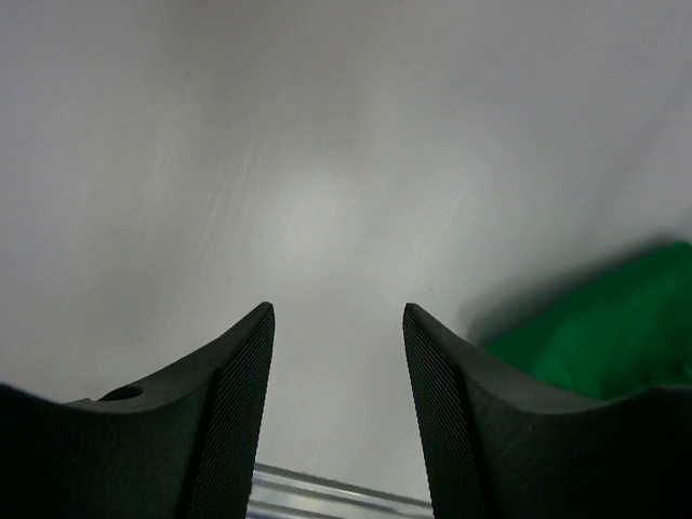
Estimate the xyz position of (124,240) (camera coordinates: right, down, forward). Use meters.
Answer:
(-0.150, -0.014, 0.284)

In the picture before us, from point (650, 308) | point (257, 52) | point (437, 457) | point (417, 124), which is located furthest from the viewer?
point (650, 308)

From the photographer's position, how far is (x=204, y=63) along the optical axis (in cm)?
24.2

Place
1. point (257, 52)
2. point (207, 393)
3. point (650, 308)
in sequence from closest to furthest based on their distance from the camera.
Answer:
point (207, 393)
point (257, 52)
point (650, 308)

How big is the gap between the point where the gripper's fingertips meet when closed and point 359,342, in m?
0.190

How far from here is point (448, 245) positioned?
30.3 centimetres

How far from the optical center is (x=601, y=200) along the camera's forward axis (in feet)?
0.970

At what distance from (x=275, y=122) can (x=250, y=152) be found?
25 millimetres

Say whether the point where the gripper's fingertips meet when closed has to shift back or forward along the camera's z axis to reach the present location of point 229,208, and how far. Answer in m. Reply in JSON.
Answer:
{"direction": "forward", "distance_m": 0.131}

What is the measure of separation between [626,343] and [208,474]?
32.5 centimetres

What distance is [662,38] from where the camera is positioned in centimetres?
25.4

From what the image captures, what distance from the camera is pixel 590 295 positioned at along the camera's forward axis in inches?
11.84

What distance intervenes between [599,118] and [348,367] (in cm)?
25.1

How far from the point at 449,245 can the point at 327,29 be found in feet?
0.525

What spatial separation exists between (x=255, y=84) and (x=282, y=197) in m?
0.070

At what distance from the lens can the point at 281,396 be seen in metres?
0.351

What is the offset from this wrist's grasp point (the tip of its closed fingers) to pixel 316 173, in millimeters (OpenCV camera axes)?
(-16, -75, 125)

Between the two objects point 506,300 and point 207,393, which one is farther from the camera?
point 506,300

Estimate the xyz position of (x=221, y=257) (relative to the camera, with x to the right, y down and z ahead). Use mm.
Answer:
(-87, -3, 294)

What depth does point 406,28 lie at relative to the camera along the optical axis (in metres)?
0.242

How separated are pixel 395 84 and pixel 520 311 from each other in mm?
197

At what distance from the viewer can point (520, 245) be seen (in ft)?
1.007

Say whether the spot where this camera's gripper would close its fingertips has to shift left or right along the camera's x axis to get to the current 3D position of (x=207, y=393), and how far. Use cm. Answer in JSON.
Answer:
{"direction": "left", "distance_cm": 2.2}

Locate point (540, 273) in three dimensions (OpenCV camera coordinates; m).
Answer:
(0.145, 0.008, 0.317)

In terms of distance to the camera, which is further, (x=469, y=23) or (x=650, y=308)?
(x=650, y=308)

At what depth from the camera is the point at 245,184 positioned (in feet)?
0.899

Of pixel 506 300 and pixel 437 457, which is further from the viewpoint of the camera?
pixel 506 300
